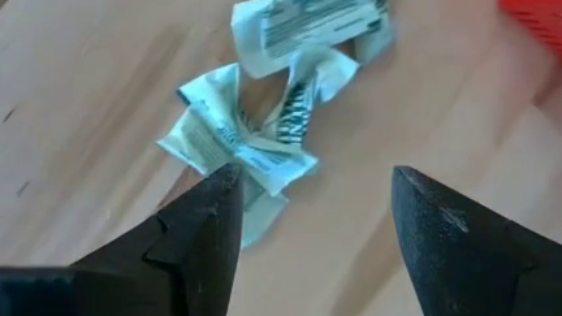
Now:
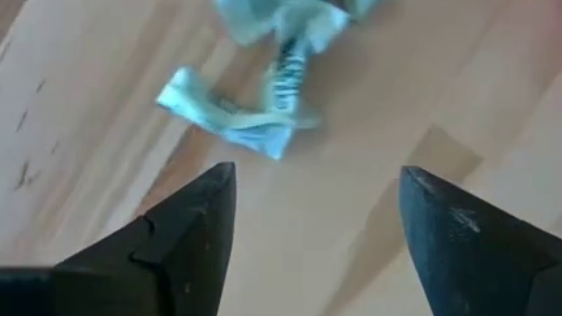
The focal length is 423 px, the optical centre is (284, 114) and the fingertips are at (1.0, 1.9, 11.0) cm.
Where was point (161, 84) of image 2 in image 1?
[159, 120]
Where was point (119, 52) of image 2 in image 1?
[112, 80]
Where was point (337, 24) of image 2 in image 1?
[346, 71]
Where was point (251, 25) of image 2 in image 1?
[265, 60]
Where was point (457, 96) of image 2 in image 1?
[435, 145]
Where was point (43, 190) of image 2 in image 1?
out of view
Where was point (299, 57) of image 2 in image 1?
[306, 104]
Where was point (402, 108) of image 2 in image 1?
[391, 156]
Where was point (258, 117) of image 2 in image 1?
[270, 143]
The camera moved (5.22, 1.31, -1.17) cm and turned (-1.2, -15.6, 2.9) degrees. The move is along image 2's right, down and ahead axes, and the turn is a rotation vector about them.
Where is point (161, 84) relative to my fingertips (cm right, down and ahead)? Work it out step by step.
In image 1: (159, 120)
Lens distortion: small
Corrected for the turn = (159, 120) rotated by (1.2, 15.6, -2.9) degrees = (278, 114)
Shift in x = 278 − 161 = 117 px
Pixels from centre = 278 − 284 = -6 px
Depth = (focal length × move right − pixels from centre × move ahead) / shift = (423 × 5.22 − (-6) × (-1.17)) / 117 = (2208.06 − 7.02) / 117 = 2201.04 / 117 = 18.8 cm
Right of the camera = (x − centre x) × depth / focal length = (161 − 284) × 18.8 / 423 = -5.5 cm
Down from the camera = (y − centre y) × depth / focal length = (84 − 114) × 18.8 / 423 = -1.3 cm
From the fingertips = (right, down, depth) − fingertips = (-5.5, -1.3, 18.8) − (1.0, 1.9, 11.0) = (-6.5, -3.2, 7.8) cm
Would the fingertips close on that exact spot? no
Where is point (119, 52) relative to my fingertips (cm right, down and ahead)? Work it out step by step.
In image 1: (112, 80)
Lens distortion: small
Corrected for the turn = (112, 80) rotated by (1.2, 15.6, -2.9) degrees = (234, 79)
Shift in x = 234 − 119 = 115 px
Pixels from centre = 234 − 284 = -50 px
Depth = (focal length × move right − pixels from centre × move ahead) / shift = (423 × 5.22 − (-50) × (-1.17)) / 115 = (2208.06 − 58.5) / 115 = 2149.56 / 115 = 18.7 cm
Right of the camera = (x − centre x) × depth / focal length = (119 − 284) × 18.7 / 423 = -7.3 cm
Down from the camera = (y − centre y) × depth / focal length = (52 − 114) × 18.7 / 423 = -2.7 cm
From the fingertips = (right, down, depth) − fingertips = (-7.3, -2.7, 18.7) − (1.0, 1.9, 11.0) = (-8.3, -4.6, 7.7) cm
Would the fingertips close on that exact spot? no
